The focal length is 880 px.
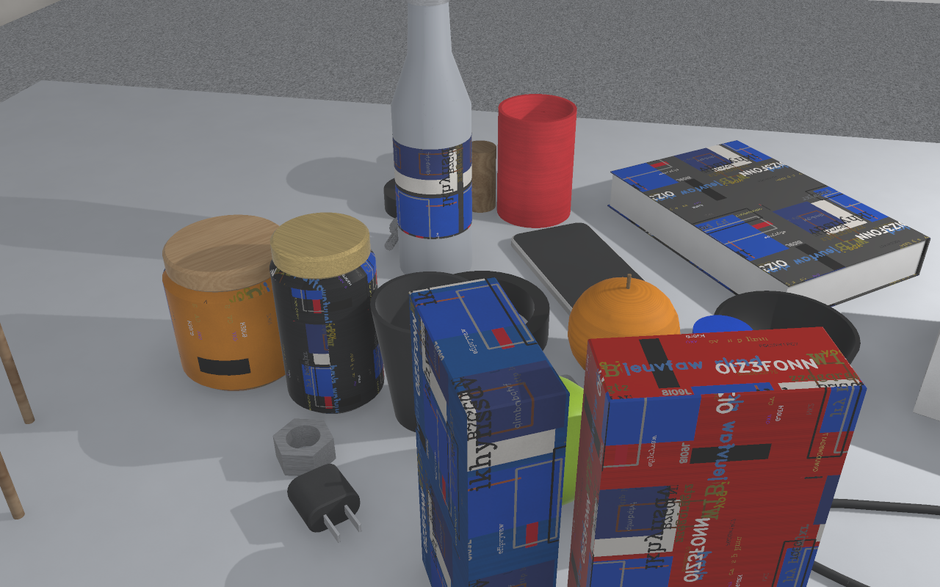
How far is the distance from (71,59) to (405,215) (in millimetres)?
3739

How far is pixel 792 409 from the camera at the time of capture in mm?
309

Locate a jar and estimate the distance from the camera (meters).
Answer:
[327,311], 0.522 meters

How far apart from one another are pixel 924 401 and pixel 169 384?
49.5 cm

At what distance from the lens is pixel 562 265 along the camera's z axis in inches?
28.02

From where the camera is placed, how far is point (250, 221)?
23.44 inches

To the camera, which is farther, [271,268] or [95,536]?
[271,268]

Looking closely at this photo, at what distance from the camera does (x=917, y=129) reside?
3.155 m

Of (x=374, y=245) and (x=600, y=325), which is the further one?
(x=374, y=245)

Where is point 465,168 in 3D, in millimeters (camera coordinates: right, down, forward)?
(-4, -95, 666)

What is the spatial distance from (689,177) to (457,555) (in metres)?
0.508

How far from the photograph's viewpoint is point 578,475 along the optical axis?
1.198ft

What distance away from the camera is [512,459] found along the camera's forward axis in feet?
1.082

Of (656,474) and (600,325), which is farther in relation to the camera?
(600,325)

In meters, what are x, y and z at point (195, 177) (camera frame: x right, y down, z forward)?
(-0.271, -0.114, 0.872)

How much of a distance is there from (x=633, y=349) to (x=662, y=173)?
19.65 inches

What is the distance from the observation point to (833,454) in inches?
12.70

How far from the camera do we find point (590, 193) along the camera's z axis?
839 millimetres
